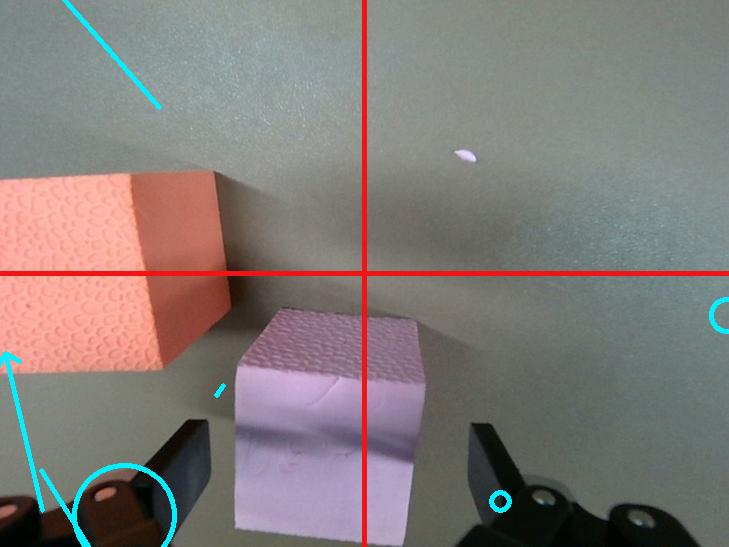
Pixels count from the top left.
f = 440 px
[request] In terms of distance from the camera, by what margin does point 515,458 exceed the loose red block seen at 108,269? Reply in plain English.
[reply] Looks like 81 mm.
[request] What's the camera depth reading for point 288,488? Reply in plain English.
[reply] That's 146 mm.
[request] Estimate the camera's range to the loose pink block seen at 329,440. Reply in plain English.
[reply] Maybe 141 mm.
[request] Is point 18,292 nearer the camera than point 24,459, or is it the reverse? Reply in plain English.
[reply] Point 18,292.
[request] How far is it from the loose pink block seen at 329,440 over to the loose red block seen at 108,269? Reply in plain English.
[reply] Roughly 85 mm in a straight line.
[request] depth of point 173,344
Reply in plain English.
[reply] I'd say 142 mm.
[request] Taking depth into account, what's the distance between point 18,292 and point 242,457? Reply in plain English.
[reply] Roughly 84 mm in a straight line.
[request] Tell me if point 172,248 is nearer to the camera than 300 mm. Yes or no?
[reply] Yes
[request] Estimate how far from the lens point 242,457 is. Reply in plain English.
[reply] Somewhere near 144 mm.
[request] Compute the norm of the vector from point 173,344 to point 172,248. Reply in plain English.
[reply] Roughly 31 mm in a straight line.
